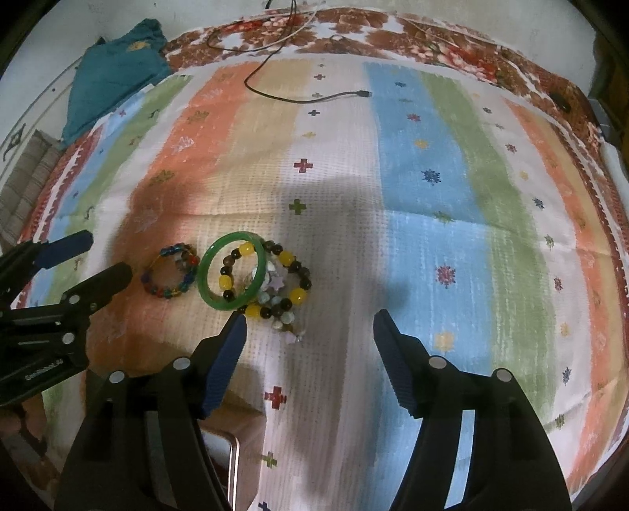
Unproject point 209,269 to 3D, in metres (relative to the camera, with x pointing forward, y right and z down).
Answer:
(0.213, -0.098, 0.011)

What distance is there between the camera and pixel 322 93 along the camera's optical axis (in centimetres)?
31.2

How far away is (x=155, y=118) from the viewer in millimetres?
331

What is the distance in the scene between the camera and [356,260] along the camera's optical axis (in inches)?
7.99

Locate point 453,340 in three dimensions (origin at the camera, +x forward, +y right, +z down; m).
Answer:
(0.173, 0.119, 0.071)

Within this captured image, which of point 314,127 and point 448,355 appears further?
point 314,127

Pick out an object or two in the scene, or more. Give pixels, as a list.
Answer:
- green bangle (203,281)
- multicoloured bead bracelet (170,277)
- black cable (306,102)
- teal cloth (114,74)

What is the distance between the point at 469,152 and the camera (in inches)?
10.06

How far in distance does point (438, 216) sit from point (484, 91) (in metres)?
0.442

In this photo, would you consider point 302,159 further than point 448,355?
Yes

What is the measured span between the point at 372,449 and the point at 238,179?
0.951 feet

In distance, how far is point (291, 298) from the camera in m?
0.194

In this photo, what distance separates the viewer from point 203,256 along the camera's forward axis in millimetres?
219

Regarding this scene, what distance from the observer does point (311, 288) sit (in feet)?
0.654

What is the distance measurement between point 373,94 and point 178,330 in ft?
1.335

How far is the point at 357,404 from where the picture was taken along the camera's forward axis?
0.158m

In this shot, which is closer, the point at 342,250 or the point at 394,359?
the point at 394,359

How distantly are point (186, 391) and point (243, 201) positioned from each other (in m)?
0.204
